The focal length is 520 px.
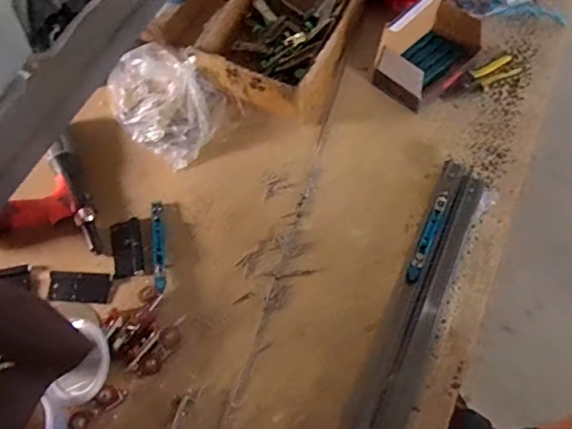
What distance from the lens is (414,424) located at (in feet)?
2.344

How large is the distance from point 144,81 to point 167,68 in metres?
0.053

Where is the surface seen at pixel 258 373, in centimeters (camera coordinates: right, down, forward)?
(-4.0, 22.7, 74.4)

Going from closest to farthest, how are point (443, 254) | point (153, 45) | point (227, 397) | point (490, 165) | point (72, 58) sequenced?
point (72, 58), point (227, 397), point (443, 254), point (490, 165), point (153, 45)

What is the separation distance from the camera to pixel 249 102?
95.8cm

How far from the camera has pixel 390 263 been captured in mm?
835

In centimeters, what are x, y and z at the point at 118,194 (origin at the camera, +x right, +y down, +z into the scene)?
(-28.9, -3.4, 89.5)

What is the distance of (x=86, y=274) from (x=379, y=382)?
0.484 metres

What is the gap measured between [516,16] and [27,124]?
37.40 inches

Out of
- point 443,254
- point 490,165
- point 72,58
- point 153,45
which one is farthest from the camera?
point 153,45

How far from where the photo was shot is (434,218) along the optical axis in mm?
828

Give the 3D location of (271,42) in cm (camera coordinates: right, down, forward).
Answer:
(-2.9, -34.0, 102.2)

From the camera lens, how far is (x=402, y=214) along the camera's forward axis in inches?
34.16

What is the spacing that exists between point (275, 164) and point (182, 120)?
179 millimetres

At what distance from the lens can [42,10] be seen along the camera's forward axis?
0.643 m

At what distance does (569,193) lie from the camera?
191.3 cm

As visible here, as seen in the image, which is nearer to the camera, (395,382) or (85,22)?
(85,22)

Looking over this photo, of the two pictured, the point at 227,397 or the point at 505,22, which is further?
the point at 505,22

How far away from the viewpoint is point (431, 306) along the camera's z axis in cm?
76.8

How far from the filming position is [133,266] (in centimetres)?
84.1

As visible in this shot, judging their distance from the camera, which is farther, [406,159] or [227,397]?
[406,159]

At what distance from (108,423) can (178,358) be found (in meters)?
0.131

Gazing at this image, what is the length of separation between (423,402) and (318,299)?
20.8 centimetres
